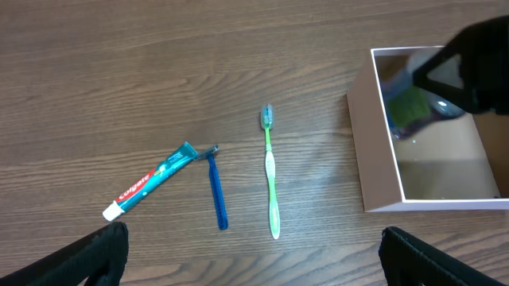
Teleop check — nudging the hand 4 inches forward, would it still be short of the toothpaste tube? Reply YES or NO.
YES
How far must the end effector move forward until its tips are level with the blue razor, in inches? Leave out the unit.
8.6
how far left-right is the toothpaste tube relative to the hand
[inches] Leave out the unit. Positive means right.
-5.6
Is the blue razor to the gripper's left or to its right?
left
